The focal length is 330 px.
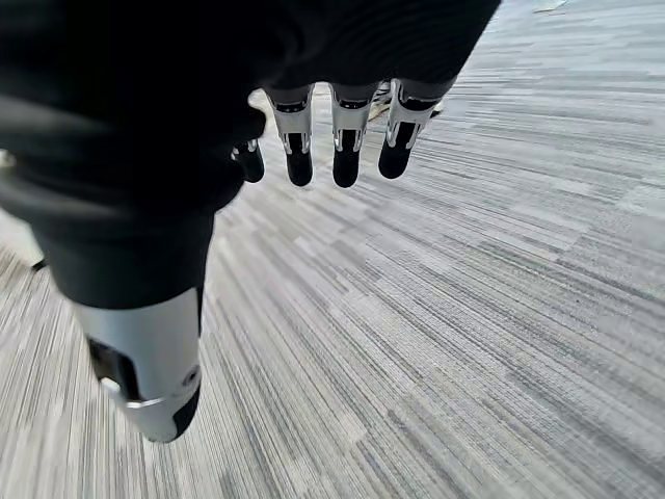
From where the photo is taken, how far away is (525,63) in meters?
1.16

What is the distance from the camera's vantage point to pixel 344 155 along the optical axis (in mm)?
169

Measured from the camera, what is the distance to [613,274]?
1.808 feet

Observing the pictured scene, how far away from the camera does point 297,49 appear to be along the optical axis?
5.3 centimetres

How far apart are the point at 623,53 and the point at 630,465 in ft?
4.08

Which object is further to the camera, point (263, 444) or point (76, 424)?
point (76, 424)

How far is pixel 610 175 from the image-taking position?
0.70m

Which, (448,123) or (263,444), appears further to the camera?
(448,123)

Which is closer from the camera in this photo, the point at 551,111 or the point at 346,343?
the point at 346,343

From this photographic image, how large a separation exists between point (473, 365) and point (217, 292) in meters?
0.65

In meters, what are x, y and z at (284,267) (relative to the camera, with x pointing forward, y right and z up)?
(0.876, -0.086, -0.008)

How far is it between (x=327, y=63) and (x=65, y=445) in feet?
3.22

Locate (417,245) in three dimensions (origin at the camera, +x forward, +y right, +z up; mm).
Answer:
(762, 236, 44)

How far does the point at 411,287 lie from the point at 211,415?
482mm

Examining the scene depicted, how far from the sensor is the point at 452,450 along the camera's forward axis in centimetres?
45.8

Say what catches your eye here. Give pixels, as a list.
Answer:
- floor (436,311)

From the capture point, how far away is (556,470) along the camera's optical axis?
1.337ft

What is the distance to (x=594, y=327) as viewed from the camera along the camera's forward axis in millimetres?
507
